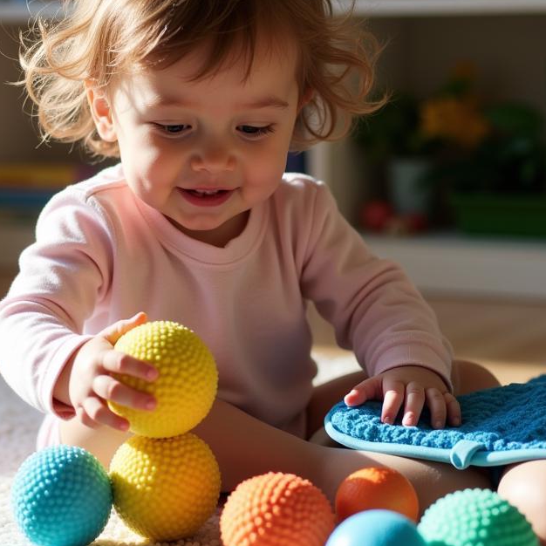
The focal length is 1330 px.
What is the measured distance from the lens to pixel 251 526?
0.92m

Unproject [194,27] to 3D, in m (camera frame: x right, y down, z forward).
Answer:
(-0.06, -0.20, 1.10)

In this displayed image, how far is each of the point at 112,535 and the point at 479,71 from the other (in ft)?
5.95

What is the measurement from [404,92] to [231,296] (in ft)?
4.92

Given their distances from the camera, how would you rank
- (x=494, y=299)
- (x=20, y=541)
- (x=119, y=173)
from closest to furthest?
1. (x=20, y=541)
2. (x=119, y=173)
3. (x=494, y=299)

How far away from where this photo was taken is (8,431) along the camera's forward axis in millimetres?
1405

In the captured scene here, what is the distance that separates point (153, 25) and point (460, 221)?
1.47m

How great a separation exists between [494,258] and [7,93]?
3.97ft

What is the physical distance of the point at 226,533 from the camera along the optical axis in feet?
3.10

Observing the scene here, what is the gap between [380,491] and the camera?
988 mm

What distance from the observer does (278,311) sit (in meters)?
1.25

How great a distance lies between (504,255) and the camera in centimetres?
232

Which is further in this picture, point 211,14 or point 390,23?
point 390,23

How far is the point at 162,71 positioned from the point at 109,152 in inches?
9.4

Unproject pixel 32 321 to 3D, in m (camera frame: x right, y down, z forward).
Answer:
(-0.20, 0.04, 1.09)

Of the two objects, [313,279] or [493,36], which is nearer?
[313,279]

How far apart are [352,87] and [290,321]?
981 mm

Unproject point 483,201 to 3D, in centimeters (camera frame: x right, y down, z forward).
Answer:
(38, -13, 244)

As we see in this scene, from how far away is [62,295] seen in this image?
1130mm

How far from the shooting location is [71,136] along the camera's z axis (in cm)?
133

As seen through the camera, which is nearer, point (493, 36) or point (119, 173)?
point (119, 173)

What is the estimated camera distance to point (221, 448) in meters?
1.12

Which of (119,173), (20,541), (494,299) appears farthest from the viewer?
(494,299)
